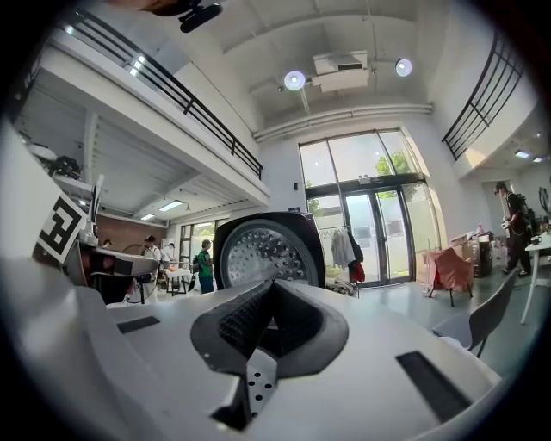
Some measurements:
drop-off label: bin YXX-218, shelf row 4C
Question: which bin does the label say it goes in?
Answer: bin YXX-218

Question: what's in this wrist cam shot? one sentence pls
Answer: A fisheye view past a dark gripper over a pale surface, with a round metallic dimpled object just ahead and a bright, high-ceilinged workspace with people, chairs and glass doors behind.

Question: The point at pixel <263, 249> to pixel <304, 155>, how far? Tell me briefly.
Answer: I'd say 4.16 metres.

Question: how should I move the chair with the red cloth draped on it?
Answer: Grip it by the frame and keep the cloth from slipping off or dragging on the floor.

